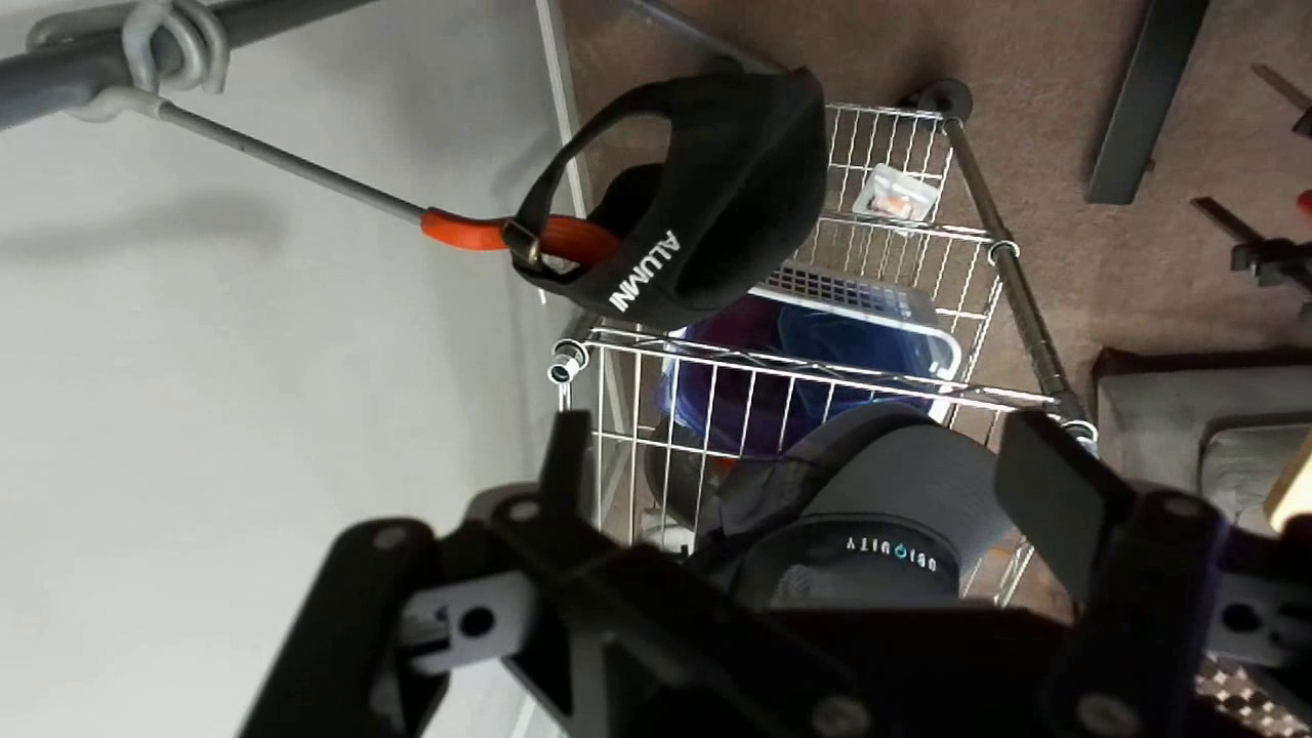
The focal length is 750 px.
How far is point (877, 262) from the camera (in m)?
1.355
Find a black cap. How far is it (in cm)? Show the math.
Location: (708, 213)
Opposite edges: (605, 107), (760, 279)
Apparent size = √((760 − 605)² + (279 − 107)²) = 232 px
Actual size ≈ 11.9 cm
Depth = focal length × actual size ÷ apparent size = 750 × 11.9 ÷ 232 = 38.5 cm
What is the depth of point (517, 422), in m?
1.269
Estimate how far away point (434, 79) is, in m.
0.983
